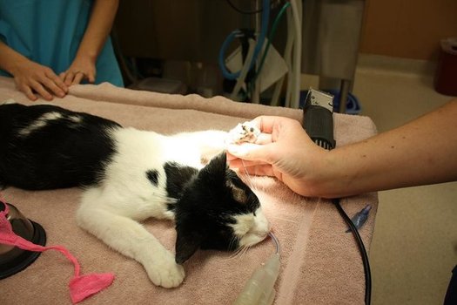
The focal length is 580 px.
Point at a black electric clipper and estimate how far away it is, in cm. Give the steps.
Location: (319, 118)
Opposite edges: (313, 89), (325, 148)
Size in pixels = √((325 - 313)² + (148 - 89)²) = 60 px
Actual size ≈ 9.5 cm
Distance = focal length · actual size / size in pixels = 580 · 9.5 / 60 = 91.8 cm
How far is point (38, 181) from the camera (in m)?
0.85
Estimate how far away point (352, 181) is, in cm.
77.4
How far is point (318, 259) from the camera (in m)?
0.73
